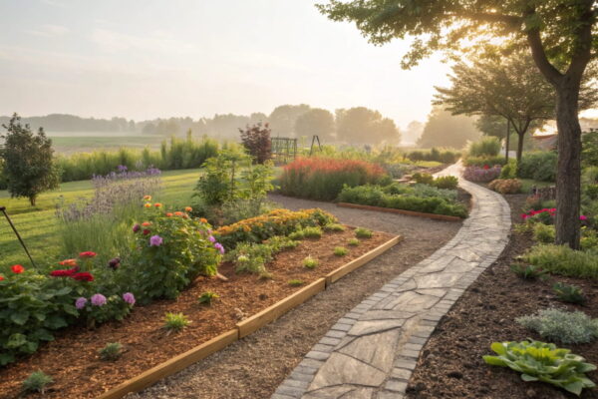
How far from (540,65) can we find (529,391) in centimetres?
468

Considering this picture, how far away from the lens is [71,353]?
294cm

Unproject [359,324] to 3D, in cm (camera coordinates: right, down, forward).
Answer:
(57, 117, 356)

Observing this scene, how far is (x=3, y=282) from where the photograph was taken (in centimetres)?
288

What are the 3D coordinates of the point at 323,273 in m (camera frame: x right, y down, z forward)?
(0.30, 0.92, 4.72)

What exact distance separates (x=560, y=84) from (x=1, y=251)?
831 cm

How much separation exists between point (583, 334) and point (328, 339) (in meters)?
2.01

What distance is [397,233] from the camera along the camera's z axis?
7.10m

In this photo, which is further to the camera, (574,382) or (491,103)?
(491,103)

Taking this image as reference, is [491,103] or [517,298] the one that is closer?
[517,298]

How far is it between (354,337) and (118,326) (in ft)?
6.83

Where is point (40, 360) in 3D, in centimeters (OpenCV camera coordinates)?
(-194, 121, 285)

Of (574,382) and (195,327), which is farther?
(195,327)

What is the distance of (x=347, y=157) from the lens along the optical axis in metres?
13.4

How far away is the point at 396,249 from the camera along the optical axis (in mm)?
6137

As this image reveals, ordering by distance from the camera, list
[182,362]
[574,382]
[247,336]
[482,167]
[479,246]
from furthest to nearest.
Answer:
[482,167] → [479,246] → [247,336] → [182,362] → [574,382]

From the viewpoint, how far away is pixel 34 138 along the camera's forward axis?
966cm

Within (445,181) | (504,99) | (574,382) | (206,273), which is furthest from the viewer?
(504,99)

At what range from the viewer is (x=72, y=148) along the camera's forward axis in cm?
5116

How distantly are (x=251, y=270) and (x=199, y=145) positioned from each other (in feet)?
55.1

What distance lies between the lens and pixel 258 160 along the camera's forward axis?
18609 millimetres

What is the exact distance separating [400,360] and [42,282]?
3.06 metres

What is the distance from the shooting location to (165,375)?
279 cm
